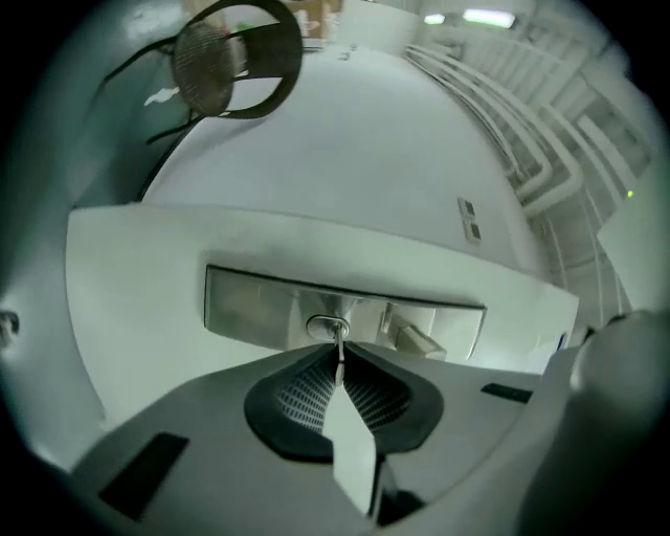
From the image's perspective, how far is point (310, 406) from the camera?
0.075 m

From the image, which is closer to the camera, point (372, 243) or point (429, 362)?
point (429, 362)

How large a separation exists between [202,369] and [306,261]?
180mm

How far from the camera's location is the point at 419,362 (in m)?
0.068

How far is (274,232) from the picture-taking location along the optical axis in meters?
0.137

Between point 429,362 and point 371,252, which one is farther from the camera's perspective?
point 371,252

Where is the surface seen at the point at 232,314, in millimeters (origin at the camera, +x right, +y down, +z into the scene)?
(-96, 46, 129)

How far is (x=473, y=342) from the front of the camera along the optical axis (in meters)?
0.151

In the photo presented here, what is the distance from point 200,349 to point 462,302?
0.989ft

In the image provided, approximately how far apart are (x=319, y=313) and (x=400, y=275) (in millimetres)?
83

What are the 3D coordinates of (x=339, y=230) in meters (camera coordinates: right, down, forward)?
(0.003, -0.031, 0.141)

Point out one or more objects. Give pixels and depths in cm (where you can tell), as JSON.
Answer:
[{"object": "lever handle", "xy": [417, 340], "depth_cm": 12.2}, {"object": "door", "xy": [136, 283]}, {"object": "steel lock plate", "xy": [251, 304], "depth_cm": 13.0}, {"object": "lock cylinder", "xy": [327, 327], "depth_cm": 13.7}]

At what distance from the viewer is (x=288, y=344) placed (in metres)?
0.132

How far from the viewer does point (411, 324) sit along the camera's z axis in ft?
0.454

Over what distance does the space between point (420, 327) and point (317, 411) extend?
117 millimetres

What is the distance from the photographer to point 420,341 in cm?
12.0

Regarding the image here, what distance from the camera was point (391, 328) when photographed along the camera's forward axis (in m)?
0.137
